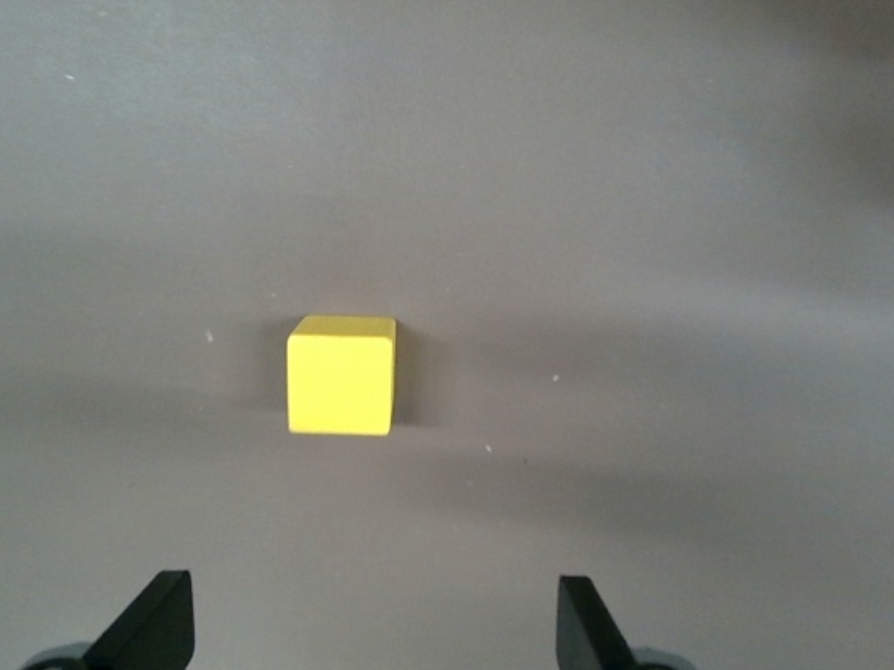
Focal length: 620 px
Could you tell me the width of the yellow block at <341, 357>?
50 mm or so.

